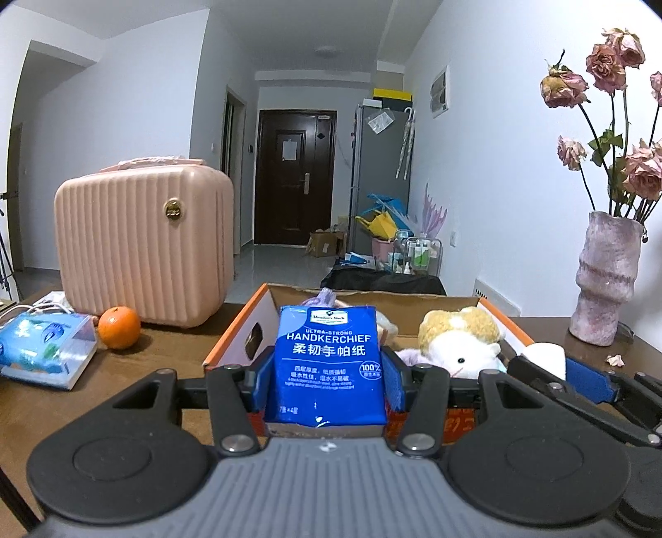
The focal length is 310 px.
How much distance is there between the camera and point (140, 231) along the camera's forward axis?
14.29 inches

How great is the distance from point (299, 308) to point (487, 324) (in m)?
0.25

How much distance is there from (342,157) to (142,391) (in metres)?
4.70

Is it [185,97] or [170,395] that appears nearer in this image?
[170,395]

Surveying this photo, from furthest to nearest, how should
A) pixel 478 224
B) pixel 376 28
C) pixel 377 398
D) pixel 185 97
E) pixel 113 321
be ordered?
pixel 376 28 > pixel 185 97 > pixel 478 224 > pixel 113 321 > pixel 377 398

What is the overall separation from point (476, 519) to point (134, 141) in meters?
3.11

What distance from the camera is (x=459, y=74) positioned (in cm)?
149.4

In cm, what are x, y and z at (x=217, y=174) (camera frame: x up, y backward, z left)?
(14.8, -41.0, 16.3)

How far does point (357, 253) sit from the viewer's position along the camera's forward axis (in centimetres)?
307.6

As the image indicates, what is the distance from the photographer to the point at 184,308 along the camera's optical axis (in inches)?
15.59

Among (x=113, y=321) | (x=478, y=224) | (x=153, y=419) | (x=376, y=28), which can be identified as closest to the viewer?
(x=153, y=419)

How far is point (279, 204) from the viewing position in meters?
4.61

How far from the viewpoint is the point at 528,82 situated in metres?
0.84

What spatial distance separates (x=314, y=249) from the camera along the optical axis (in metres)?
4.21

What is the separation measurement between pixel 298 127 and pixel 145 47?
8.723ft

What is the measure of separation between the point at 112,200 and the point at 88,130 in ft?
10.18

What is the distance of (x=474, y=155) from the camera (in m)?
1.43

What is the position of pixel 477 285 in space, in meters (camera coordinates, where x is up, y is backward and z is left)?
(-0.040, -1.384, -0.716)

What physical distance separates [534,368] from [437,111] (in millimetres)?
2274

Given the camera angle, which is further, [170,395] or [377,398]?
[377,398]

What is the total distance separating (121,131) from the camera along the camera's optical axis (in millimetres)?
2181

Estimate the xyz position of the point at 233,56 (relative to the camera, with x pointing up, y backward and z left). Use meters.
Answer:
(2.519, -2.762, 1.103)

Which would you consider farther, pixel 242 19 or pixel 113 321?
pixel 242 19
